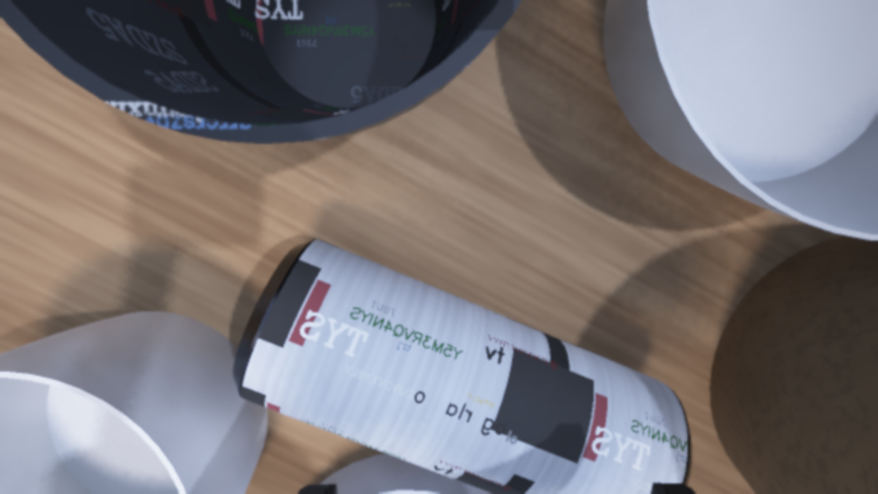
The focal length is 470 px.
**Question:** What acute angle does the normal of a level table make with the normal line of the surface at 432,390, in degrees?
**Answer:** 13

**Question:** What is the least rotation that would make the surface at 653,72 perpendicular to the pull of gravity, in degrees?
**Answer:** 80

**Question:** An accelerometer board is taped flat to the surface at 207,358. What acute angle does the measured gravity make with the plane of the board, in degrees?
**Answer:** 4

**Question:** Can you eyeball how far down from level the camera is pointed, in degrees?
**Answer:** 82

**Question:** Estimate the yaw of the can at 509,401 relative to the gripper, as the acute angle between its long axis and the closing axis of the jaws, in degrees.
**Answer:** 24

